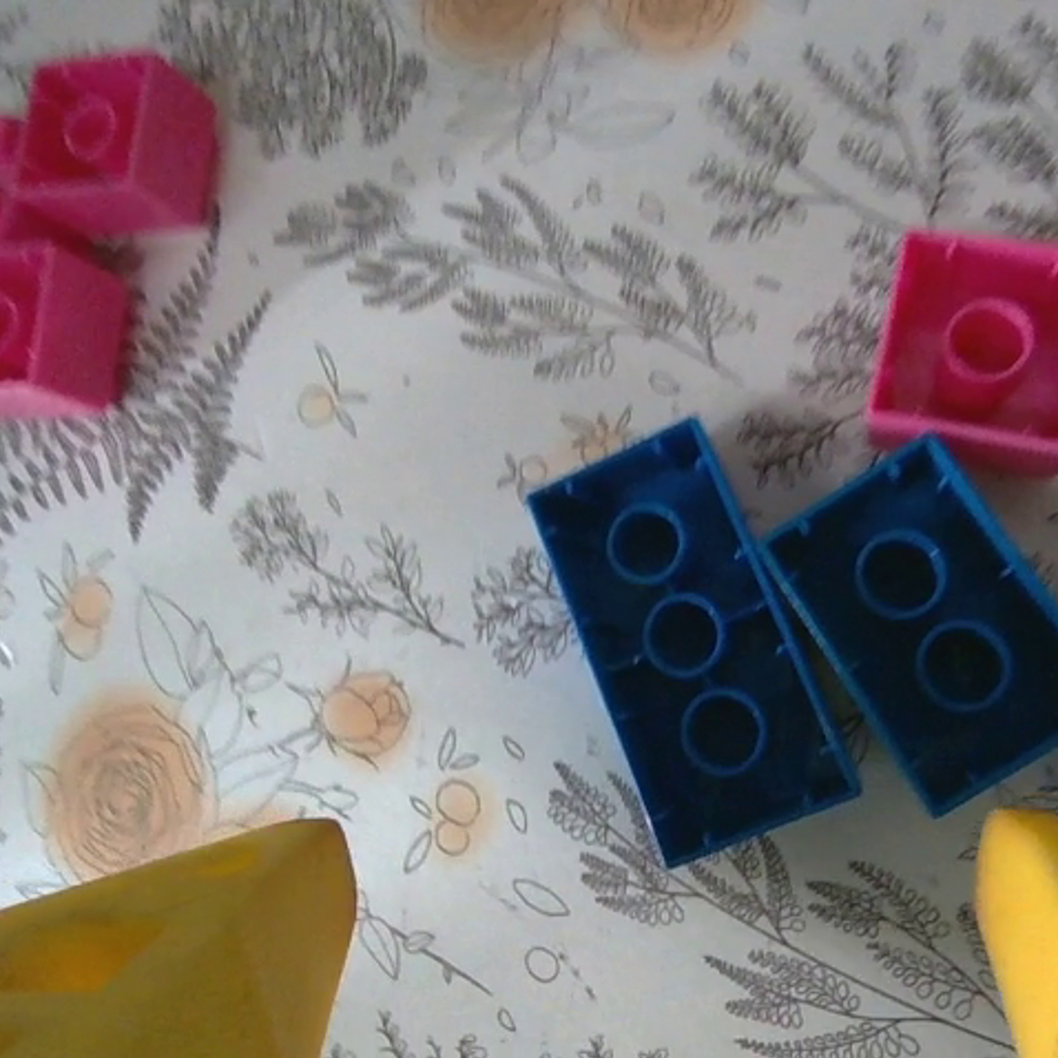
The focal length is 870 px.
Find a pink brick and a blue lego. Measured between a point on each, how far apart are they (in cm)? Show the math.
Pink brick: pixel (994, 326), depth ≈ 13.4 cm
Blue lego: pixel (729, 740), depth ≈ 13.5 cm
Offset across the image ≈ 7.6 cm
Depth offset = 13.5 − 13.4 = 0.1 cm
Total distance = √(offset across the image² + depth offset²) = √(7.6² + 0.1²) = 7.6 cm
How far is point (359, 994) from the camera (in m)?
0.159
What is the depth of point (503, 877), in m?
0.157
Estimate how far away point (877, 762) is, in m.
0.145
